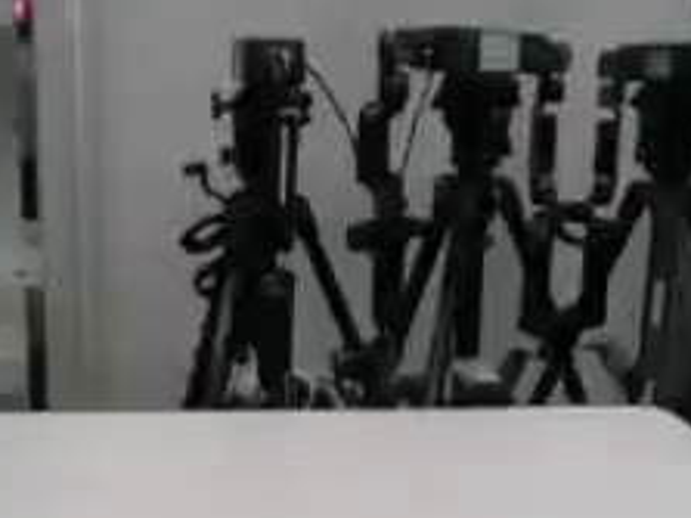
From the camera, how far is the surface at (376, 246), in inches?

48.5

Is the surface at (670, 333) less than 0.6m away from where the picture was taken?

No

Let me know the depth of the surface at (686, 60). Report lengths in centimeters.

128.1

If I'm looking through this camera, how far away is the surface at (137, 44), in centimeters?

159.5

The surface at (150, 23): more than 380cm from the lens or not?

No

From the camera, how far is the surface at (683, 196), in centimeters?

132.7

